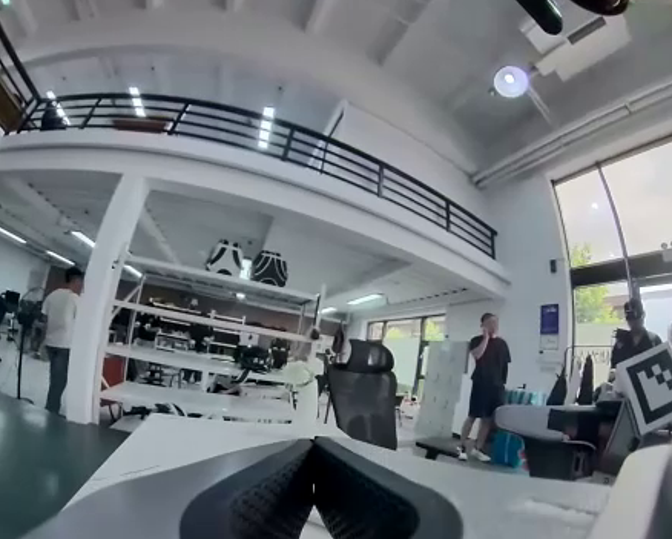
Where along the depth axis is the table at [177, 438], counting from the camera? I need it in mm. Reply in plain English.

The table at [177, 438] appears at a camera distance of 434 millimetres.

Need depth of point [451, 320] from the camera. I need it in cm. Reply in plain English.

Point [451, 320] lies at roughly 426.9 centimetres from the camera.

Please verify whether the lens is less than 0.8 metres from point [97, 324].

No.

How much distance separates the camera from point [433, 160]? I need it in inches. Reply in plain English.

The estimated depth of point [433, 160] from the camera is 156.7 inches.

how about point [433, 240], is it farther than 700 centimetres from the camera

No.

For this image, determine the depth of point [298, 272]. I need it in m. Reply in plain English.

The range from the camera to point [298, 272] is 4.569 metres.

